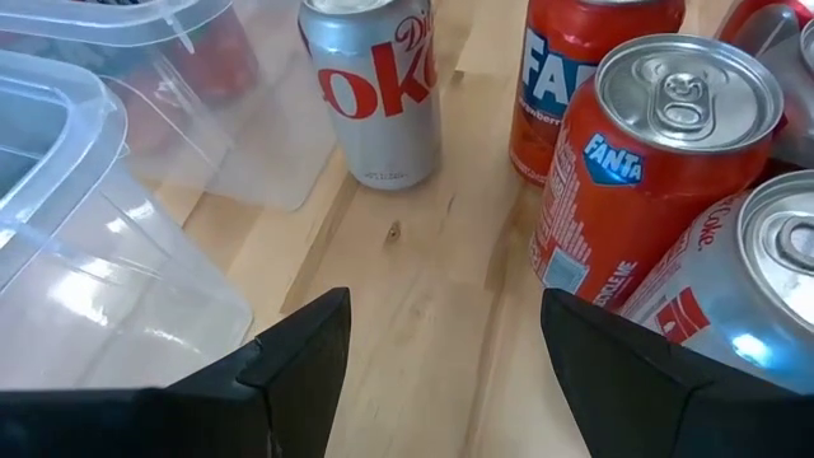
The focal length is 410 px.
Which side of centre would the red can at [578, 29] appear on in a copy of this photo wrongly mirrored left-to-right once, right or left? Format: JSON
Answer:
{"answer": "left"}
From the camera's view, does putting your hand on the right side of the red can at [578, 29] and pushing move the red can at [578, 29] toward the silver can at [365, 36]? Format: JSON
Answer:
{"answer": "yes"}
